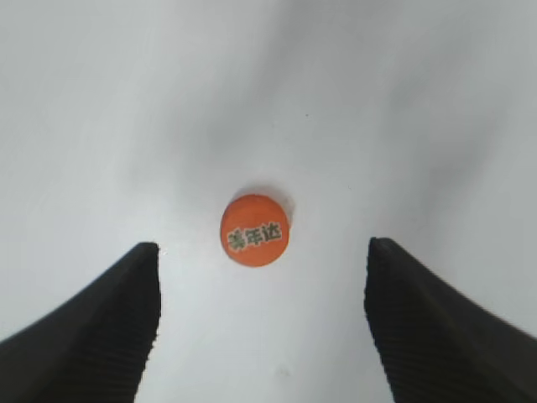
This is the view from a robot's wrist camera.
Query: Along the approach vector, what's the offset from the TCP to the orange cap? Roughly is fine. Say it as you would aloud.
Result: Four centimetres
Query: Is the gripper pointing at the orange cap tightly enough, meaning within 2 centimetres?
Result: Yes
